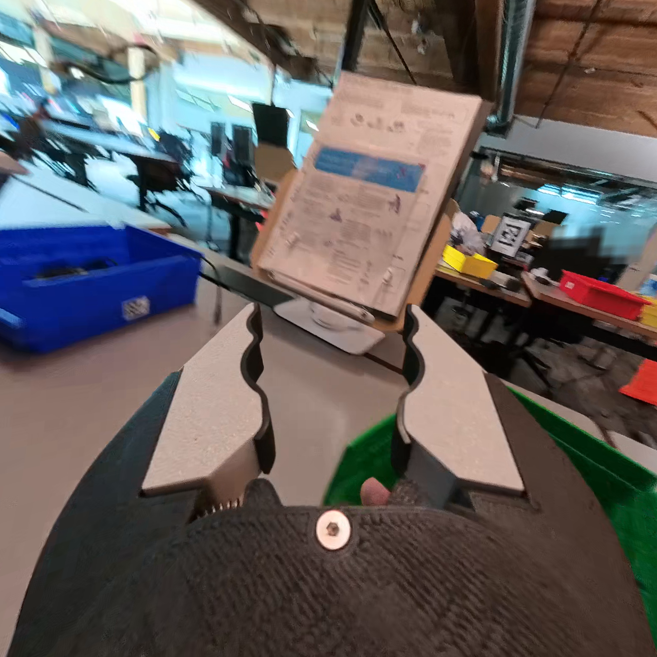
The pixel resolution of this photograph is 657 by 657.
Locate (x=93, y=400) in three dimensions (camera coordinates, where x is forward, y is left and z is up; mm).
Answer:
(342, 272, -85)

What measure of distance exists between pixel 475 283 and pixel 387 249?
125.4 centimetres

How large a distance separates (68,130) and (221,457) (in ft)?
14.873

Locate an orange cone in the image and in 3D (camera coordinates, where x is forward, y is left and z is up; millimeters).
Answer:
(651, 383), at (2363, -2721, -466)

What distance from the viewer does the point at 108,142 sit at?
2.897m

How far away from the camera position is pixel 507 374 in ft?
6.530

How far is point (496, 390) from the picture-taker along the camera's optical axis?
0.267ft

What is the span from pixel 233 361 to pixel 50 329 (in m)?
0.428

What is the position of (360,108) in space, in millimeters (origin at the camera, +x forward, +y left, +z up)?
(569, -66, 434)

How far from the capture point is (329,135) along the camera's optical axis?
57.1 centimetres

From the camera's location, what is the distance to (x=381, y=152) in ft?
1.763

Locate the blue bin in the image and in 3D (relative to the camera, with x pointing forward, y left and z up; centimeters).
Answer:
(82, 279), at (37.7, 31.4, 6.2)

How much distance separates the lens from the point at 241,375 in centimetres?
8.8

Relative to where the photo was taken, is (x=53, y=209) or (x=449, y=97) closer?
(x=449, y=97)

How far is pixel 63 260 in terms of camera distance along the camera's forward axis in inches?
20.83

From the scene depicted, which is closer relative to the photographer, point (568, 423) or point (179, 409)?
point (179, 409)

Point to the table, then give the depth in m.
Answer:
(82, 394), 0.345 m

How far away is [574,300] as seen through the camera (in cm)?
148.1

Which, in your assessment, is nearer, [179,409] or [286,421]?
[179,409]

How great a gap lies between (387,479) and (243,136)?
3136 mm

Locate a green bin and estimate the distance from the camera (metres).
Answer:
[603,487], 0.329 metres
